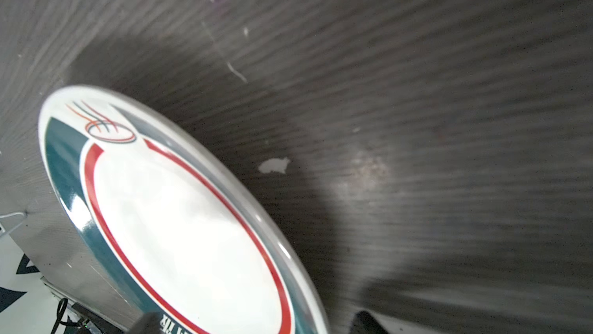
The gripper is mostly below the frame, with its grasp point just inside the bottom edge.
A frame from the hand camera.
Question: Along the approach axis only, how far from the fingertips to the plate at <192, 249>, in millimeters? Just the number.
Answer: 40

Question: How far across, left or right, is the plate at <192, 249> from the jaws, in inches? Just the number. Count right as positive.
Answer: -1.4

